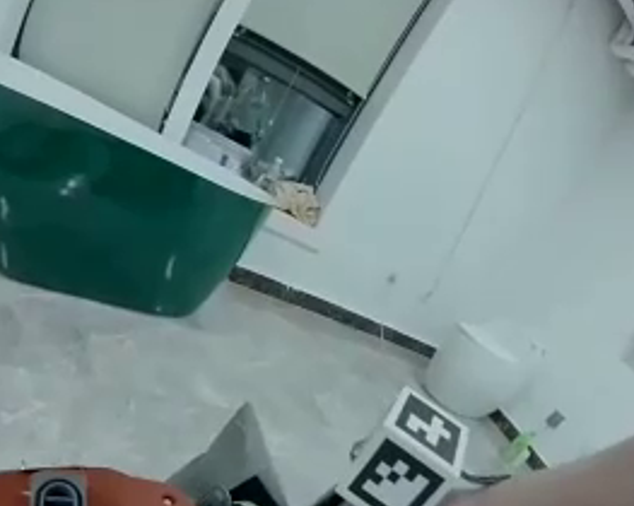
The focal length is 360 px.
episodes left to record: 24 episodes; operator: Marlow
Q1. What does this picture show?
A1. It is a tilted view of a room with pale walls, a grey floor, a large glossy green tub-like object with a white rim, and a window with shades, with parts of a gripper at the bottom edge.

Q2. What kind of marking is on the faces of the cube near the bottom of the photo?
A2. The cube's faces have black-and-white square patterns, like fiducial markers.

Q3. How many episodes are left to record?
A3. There are 24 episodes left to record.

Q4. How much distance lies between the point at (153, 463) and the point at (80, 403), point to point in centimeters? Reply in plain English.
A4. About 24.1 centimeters, straight-line.

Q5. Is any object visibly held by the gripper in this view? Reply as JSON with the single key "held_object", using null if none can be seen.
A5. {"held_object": null}

